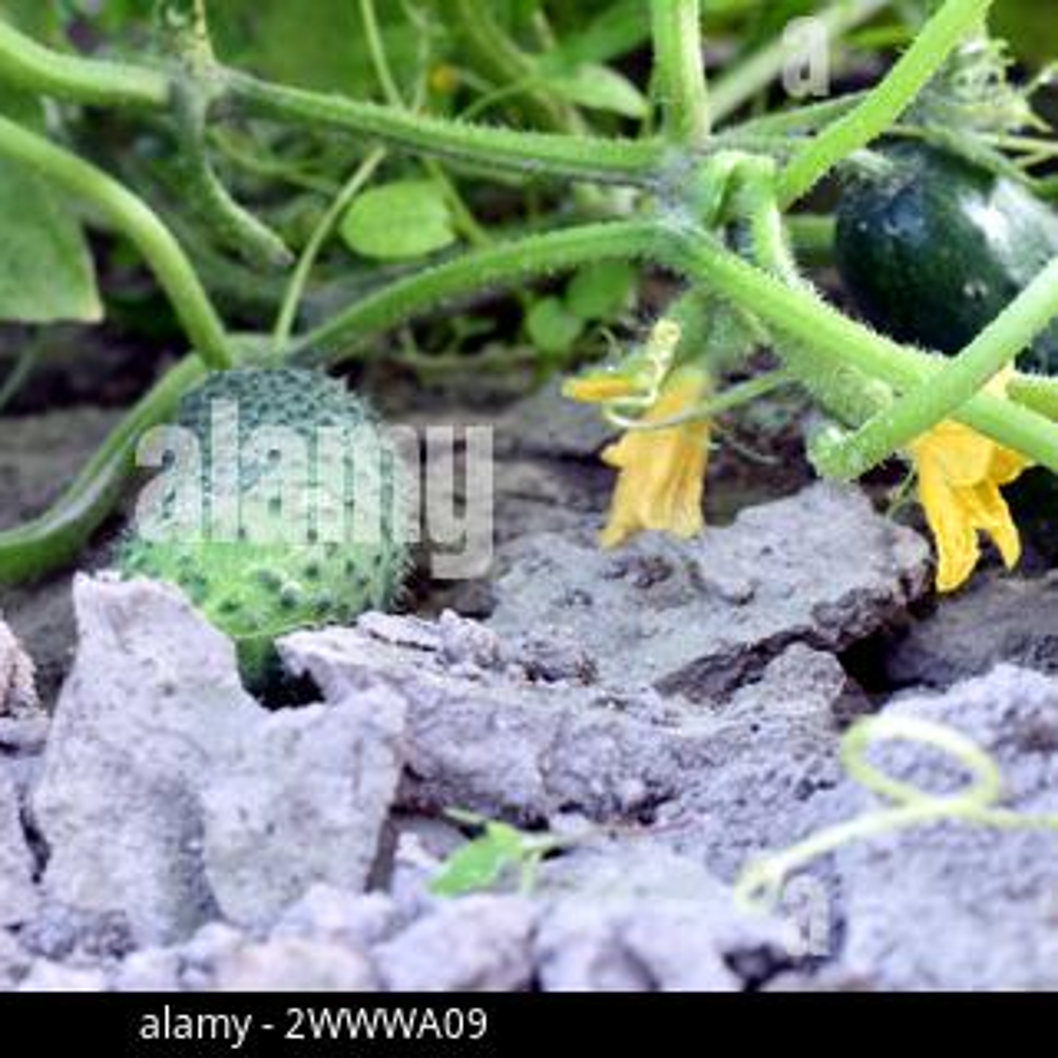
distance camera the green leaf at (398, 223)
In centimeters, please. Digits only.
86.5

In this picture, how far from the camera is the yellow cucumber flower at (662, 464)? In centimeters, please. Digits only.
77.9

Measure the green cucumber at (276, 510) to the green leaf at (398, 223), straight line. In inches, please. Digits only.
5.7

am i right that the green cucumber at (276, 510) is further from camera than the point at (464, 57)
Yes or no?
no

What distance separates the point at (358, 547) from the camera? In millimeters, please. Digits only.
739

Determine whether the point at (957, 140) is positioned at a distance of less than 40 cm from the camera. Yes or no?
no

